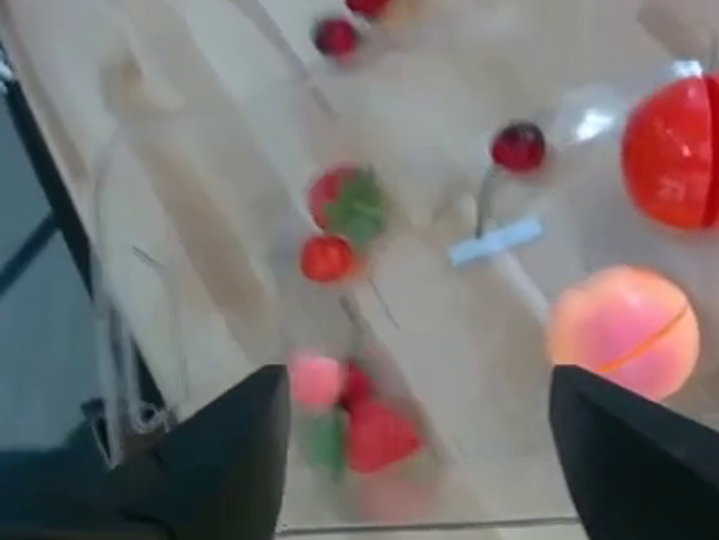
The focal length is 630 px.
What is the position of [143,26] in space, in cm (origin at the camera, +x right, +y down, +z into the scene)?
(-14.1, -15.9, 41.6)

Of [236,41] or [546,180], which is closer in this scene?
[546,180]

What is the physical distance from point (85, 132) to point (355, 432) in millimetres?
293

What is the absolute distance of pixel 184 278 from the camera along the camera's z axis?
37.7 centimetres

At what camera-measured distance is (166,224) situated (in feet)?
1.27

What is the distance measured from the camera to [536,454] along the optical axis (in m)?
0.27

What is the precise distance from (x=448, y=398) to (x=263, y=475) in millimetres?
214

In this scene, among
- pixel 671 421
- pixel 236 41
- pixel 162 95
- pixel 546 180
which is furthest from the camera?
pixel 162 95

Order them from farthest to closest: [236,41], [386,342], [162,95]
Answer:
1. [162,95]
2. [236,41]
3. [386,342]

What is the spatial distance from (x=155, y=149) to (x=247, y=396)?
0.34 metres

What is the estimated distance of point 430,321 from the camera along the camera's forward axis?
0.30m

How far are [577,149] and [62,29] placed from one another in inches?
15.01

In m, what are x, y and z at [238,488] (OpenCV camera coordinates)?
(-0.014, 0.026, 0.074)

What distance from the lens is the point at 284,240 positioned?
13.51 inches

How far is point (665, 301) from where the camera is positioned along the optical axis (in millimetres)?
211

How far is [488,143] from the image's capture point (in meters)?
0.29

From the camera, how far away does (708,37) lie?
9.83 inches

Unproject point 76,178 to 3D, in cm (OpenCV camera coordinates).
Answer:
(-19.4, -6.3, 43.6)

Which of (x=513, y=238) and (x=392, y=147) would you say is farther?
(x=392, y=147)

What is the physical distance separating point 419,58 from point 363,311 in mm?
128

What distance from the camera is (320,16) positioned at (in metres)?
0.35

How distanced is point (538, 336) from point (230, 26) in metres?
0.26

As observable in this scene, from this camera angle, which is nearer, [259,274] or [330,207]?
[330,207]
